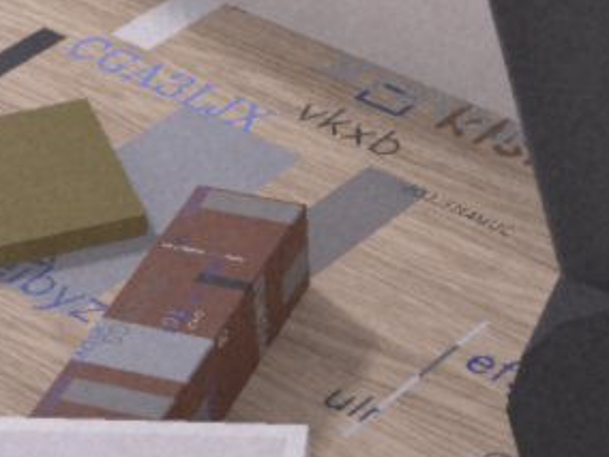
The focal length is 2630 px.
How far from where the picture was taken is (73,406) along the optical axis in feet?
2.814

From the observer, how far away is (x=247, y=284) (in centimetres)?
90.9

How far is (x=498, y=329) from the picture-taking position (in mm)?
942

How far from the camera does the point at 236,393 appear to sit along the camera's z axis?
2.998 ft

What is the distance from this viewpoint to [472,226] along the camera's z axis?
996mm

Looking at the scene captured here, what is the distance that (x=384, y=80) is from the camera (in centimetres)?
108.4

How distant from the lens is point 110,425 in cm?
71.6

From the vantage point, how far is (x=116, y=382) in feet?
2.844
